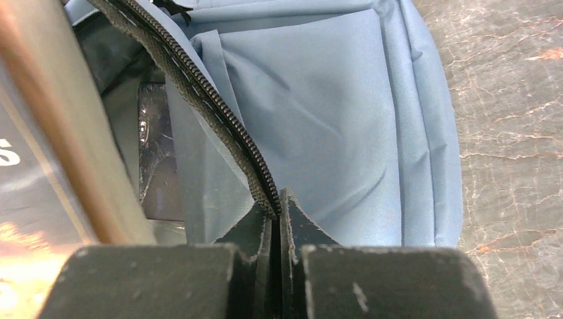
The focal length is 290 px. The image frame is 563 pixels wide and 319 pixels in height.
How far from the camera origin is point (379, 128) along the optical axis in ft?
0.939

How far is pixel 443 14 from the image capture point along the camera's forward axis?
0.301 meters

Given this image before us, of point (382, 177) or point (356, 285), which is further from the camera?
point (382, 177)

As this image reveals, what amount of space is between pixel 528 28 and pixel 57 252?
1.439ft

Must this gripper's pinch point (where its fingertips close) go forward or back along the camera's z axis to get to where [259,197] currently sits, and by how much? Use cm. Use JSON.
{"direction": "back", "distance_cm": 3.5}

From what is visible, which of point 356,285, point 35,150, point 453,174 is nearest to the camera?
point 356,285

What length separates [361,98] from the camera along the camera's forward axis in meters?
0.287

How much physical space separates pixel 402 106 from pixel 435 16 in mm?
110

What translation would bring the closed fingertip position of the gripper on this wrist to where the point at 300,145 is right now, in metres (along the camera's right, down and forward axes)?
(0.023, -0.032, 0.149)

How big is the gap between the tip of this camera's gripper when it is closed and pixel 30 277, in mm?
145

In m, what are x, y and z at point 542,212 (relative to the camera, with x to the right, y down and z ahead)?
(0.271, 0.053, 0.294)

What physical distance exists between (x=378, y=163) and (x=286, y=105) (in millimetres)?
110

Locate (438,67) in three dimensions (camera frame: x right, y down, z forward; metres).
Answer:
(0.158, -0.093, 0.284)

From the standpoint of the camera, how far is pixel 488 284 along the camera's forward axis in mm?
304

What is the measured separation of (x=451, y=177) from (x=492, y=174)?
0.192ft

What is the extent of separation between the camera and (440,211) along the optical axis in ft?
0.924

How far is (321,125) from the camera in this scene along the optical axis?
296mm

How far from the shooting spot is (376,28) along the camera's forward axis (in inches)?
11.41

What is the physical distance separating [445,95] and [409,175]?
8.6cm

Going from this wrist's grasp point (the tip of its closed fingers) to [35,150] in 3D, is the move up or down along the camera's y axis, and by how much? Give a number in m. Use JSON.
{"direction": "up", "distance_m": 0.021}

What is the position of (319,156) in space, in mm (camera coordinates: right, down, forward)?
(40, -4, 296)

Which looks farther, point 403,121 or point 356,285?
point 403,121

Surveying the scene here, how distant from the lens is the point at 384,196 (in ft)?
0.947

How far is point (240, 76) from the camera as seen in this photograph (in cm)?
29.9

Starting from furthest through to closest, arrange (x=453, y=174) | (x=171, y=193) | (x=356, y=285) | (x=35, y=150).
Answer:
(x=171, y=193) → (x=453, y=174) → (x=35, y=150) → (x=356, y=285)

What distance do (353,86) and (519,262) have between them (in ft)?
0.831

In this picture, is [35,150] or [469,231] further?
[469,231]
